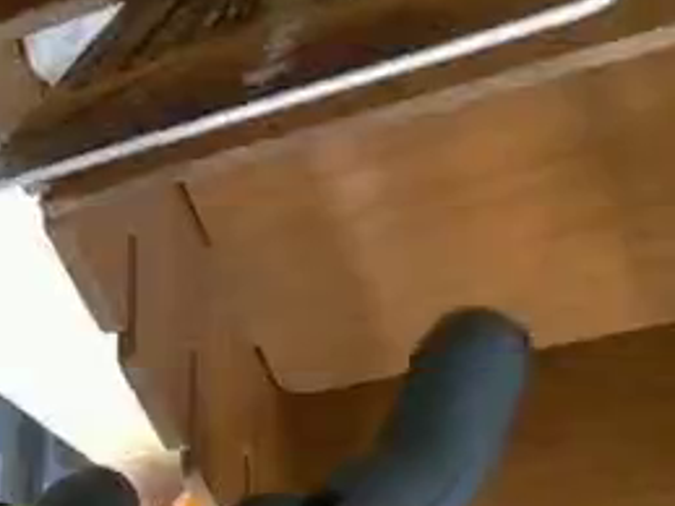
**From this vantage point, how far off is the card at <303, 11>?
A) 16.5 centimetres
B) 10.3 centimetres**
B)

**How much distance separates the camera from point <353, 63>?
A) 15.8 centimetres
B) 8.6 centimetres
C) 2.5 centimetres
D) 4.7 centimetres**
B)

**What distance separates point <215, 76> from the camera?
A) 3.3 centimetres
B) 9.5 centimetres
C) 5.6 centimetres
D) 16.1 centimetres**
B)

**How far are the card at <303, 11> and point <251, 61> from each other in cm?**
1.0 centimetres

